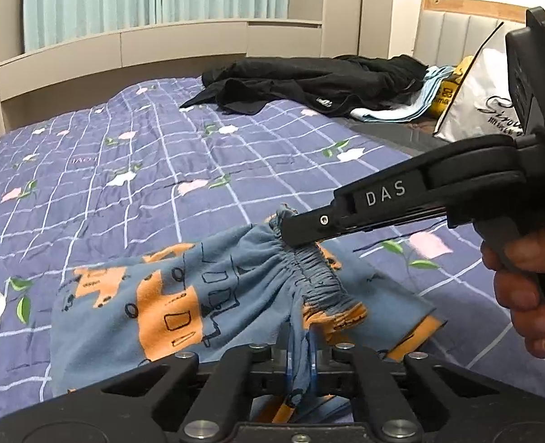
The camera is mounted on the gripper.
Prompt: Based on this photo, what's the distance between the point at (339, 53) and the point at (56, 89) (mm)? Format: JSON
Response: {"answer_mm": 1689}

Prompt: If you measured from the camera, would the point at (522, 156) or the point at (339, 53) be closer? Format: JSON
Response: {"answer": "point at (522, 156)"}

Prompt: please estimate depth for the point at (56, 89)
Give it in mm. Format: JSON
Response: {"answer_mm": 1459}

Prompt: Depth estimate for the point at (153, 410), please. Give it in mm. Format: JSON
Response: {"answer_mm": 64}

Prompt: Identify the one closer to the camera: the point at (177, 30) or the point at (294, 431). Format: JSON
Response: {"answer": "point at (294, 431)"}

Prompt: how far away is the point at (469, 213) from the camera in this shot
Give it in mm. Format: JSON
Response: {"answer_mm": 114}

